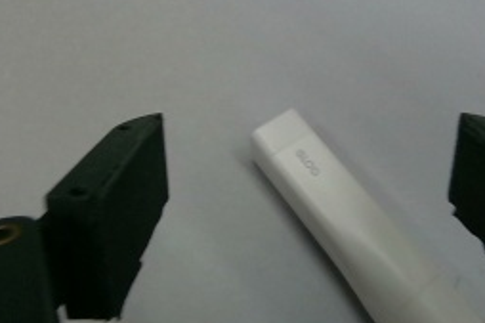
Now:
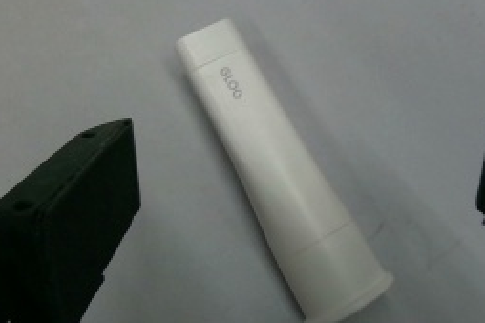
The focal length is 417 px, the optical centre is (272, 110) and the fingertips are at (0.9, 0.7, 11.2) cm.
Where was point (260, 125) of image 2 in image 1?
[339, 198]
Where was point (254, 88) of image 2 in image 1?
[330, 166]
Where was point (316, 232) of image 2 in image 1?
[411, 287]
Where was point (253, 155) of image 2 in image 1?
[336, 226]
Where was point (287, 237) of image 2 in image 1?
[387, 296]
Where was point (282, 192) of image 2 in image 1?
[373, 256]
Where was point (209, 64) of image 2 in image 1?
[284, 148]
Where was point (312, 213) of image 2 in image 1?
[402, 271]
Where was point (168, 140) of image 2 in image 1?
[249, 222]
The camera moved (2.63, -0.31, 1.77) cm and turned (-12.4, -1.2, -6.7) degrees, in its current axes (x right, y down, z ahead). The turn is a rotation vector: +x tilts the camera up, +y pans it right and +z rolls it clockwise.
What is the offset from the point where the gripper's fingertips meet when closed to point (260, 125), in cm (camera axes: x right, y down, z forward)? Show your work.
Match in image 1: (339, 198)
Lens distortion: small
Corrected for the turn = (339, 198) rotated by (12.4, 1.2, 6.7) degrees = (341, 114)
Shift in x = 341 - 260 = 81 px
Pixels from centre = 341 - 272 = 69 px
Depth = (focal length × move right - pixels from centre × move ahead) / shift = (417 × 2.63 - 69 × 1.77) / 81 = (1096.71 - 122.13) / 81 = 974.58 / 81 = 12.0 cm
Right of the camera = (x - centre x) × depth / focal length = (260 - 272) × 12.0 / 417 = -0.3 cm
Down from the camera = (y - centre y) × depth / focal length = (125 - 110) × 12.0 / 417 = 0.4 cm
From the fingertips = (right, down, depth) - fingertips = (-0.3, 0.4, 12.0) - (0.9, 0.7, 11.2) = (-1.2, -0.3, 0.8) cm
Between the fingers? maybe
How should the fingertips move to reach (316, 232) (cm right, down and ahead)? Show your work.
Match in image 1: (411, 287)
Lens distortion: small
Corrected for the turn = (411, 287) rotated by (12.4, 1.2, 6.7) degrees = (396, 203)
Shift in x = 396 - 316 = 80 px
Pixels from centre = 396 - 272 = 124 px
Depth = (focal length × move right - pixels from centre × move ahead) / shift = (417 × 2.63 - 124 × 1.77) / 80 = (1096.71 - 219.48) / 80 = 877.23 / 80 = 11.0 cm
Right of the camera = (x - centre x) × depth / focal length = (316 - 272) × 11.0 / 417 = 1.2 cm
Down from the camera = (y - centre y) × depth / focal length = (232 - 110) × 11.0 / 417 = 3.2 cm
From the fingertips = (right, down, depth) - fingertips = (1.2, 3.2, 11.0) - (0.9, 0.7, 11.2) = (0.3, 2.5, -0.2) cm
Between the fingers? no
